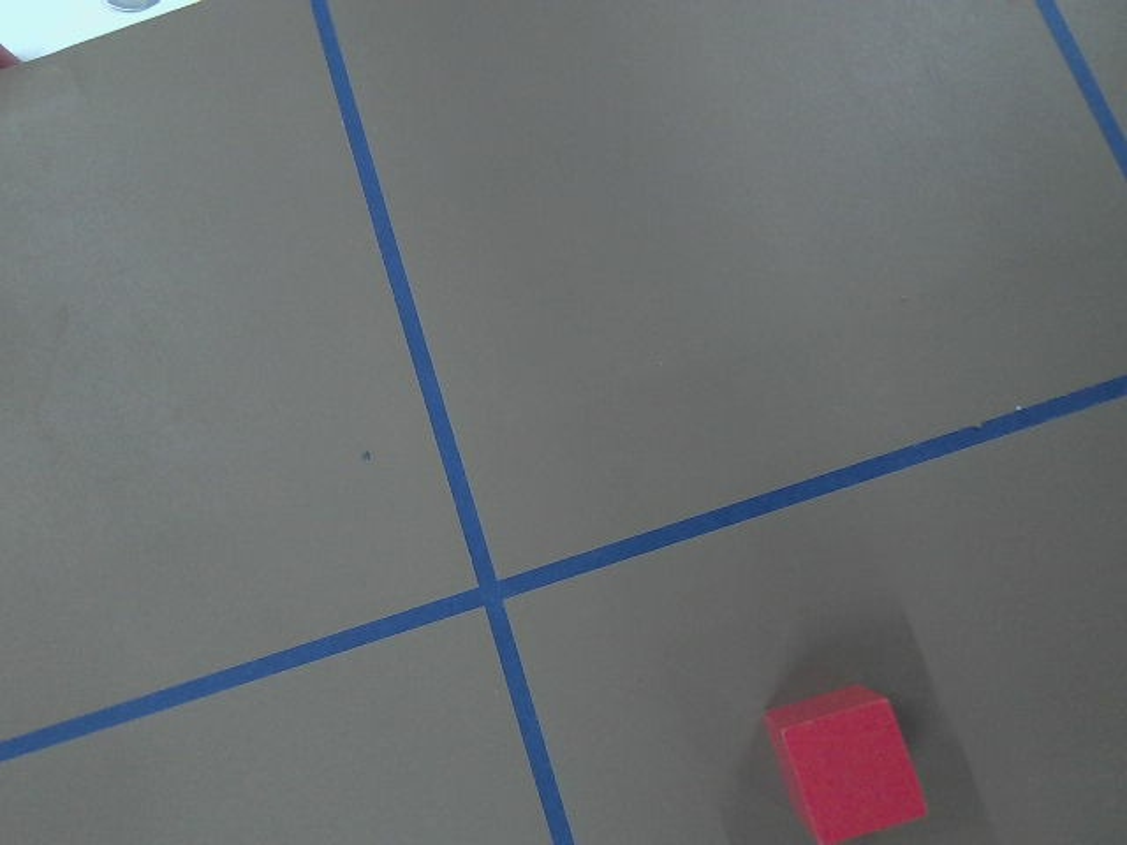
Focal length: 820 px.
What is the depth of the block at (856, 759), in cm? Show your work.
Actual size ≈ 5.4 cm
Edges: (787, 783), (904, 744)
Size in the image = √((904 - 787)² + (783 - 744)²) = 123 px
Distance from the camera = focal length × actual size / size in the image = 820 × 5.4 / 123 = 36.0 cm
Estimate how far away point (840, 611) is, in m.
0.416
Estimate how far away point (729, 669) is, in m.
0.415
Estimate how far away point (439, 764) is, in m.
0.416
